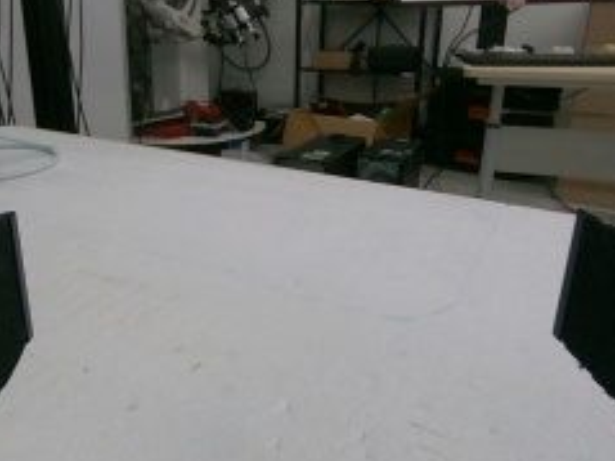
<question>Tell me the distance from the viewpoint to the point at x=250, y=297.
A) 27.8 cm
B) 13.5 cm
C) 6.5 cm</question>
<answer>A)</answer>
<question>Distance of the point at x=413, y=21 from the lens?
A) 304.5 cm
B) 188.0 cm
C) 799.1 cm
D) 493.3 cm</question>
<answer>A)</answer>
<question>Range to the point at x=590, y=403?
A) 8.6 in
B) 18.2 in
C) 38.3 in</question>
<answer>A)</answer>
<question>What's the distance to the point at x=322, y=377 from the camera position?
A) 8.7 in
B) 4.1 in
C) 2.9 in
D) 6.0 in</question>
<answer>A)</answer>
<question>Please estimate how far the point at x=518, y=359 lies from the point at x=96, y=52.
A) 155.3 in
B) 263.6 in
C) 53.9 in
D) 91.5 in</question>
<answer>D)</answer>
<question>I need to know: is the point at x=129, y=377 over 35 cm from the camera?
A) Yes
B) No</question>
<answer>B)</answer>
